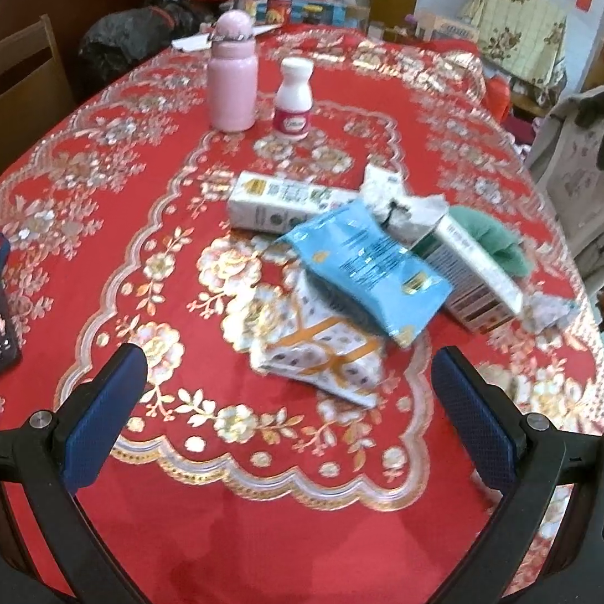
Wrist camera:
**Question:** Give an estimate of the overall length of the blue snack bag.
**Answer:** I'd say 4.5 inches.

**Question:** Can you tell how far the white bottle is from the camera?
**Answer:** Maybe 15.7 inches.

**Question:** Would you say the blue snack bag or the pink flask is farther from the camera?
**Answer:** The pink flask is deeper.

